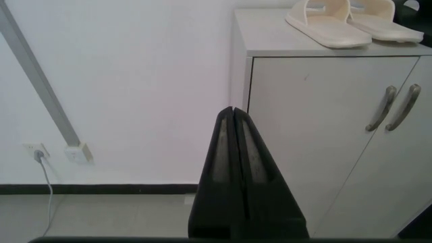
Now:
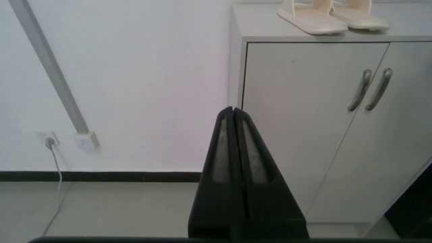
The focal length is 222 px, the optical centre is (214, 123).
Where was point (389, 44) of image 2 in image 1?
[418, 58]
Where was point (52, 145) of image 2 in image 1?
[42, 158]
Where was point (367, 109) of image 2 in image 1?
[388, 128]
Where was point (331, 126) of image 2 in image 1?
[345, 147]
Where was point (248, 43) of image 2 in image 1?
[254, 58]
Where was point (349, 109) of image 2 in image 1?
[368, 129]
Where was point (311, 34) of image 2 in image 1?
[328, 47]
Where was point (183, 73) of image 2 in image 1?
[181, 82]
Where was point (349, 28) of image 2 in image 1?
[373, 39]
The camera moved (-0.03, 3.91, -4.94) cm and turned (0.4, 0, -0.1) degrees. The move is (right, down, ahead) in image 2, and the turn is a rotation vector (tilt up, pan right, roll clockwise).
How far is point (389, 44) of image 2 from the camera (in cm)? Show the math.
Match in image 1: (418, 58)
Lens distortion: small
Corrected for the turn = (418, 58) rotated by (-0.4, 0, 0.1) degrees = (418, 60)
Shift in x = 418 - 389 = 29 px
Pixels from centre = 418 - 214 = 204 px
Depth = (focal length * move right - pixels from centre * move ahead) / shift = (222 * (-0.03) - 204 * (-4.94)) / 29 = (-6.66 - (-1007.76)) / 29 = 1001.1 / 29 = 34.5 cm
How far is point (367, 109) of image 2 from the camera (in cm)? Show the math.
Match in image 1: (388, 128)
Lens distortion: small
Corrected for the turn = (388, 128) rotated by (-0.4, 0, 0.1) degrees = (388, 130)
Shift in x = 388 - 367 = 21 px
Pixels from centre = 388 - 214 = 174 px
Depth = (focal length * move right - pixels from centre * move ahead) / shift = (222 * (-0.03) - 174 * (-4.94)) / 21 = (-6.66 - (-859.56)) / 21 = 852.9 / 21 = 40.6 cm
